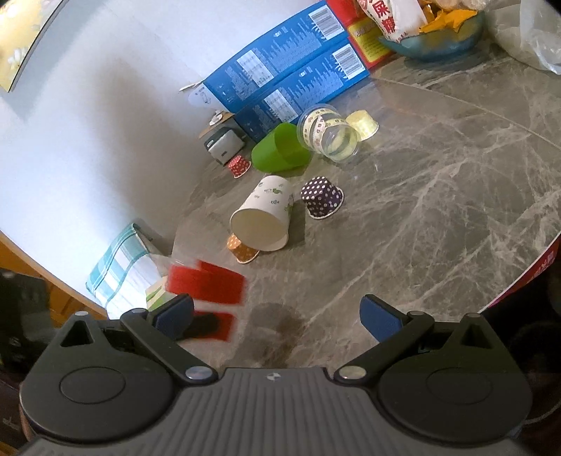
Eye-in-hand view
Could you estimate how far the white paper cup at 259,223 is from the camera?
29.6 centimeters
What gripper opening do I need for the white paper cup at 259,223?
6.0 centimeters
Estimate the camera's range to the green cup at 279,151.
37.4 centimeters
